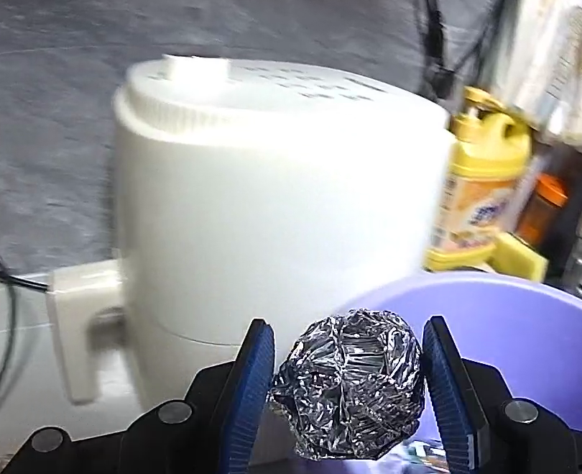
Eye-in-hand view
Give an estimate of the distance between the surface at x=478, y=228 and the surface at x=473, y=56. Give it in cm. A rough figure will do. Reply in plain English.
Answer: distance from the surface at x=478, y=228 to the surface at x=473, y=56 is roughly 23 centimeters
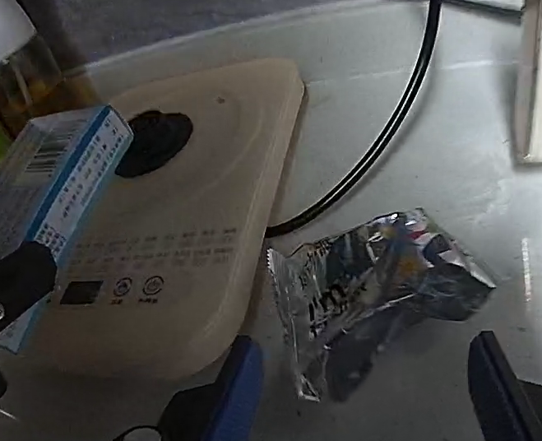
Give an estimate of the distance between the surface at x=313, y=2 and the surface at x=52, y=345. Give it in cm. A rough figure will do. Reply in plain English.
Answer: distance from the surface at x=313, y=2 to the surface at x=52, y=345 is roughly 26 centimeters
